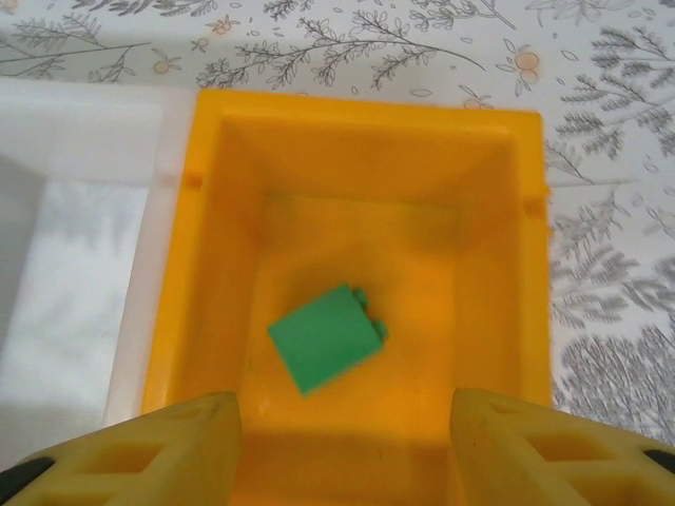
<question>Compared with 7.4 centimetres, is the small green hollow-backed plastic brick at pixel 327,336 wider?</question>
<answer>No</answer>
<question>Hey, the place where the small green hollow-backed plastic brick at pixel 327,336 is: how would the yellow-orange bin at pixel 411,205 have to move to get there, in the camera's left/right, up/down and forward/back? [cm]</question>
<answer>Left 4.1 centimetres, then down 5.7 centimetres, then back 5.1 centimetres</answer>
